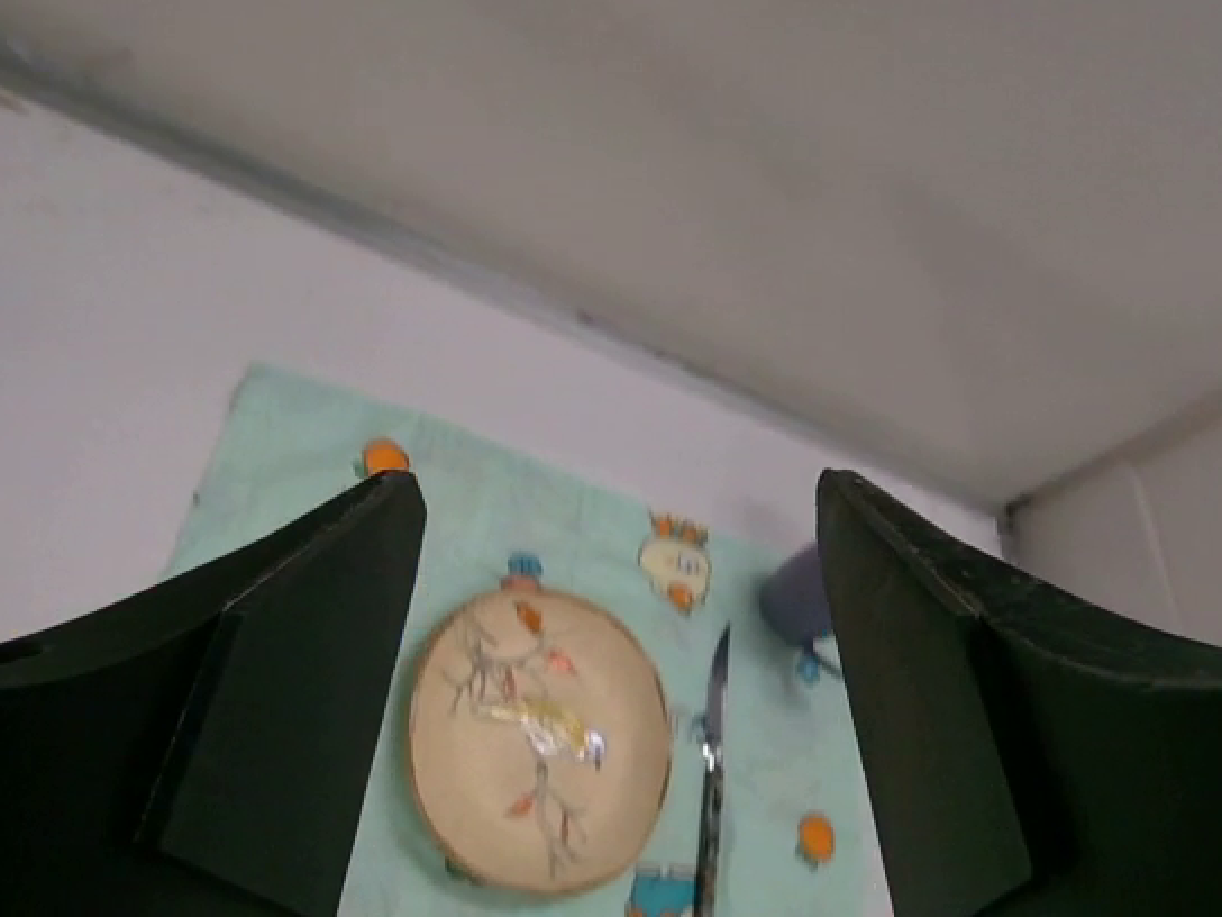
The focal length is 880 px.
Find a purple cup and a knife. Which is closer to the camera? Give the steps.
Purple cup: pixel (794, 596), depth ~ 74.0 cm
Knife: pixel (710, 832), depth ~ 64.6 cm
Comparison: 64.6 < 74.0
Closer to the camera: knife
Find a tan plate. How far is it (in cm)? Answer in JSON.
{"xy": [540, 805], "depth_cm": 58.1}
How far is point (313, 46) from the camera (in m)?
0.625
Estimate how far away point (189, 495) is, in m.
0.561
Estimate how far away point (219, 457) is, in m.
0.583
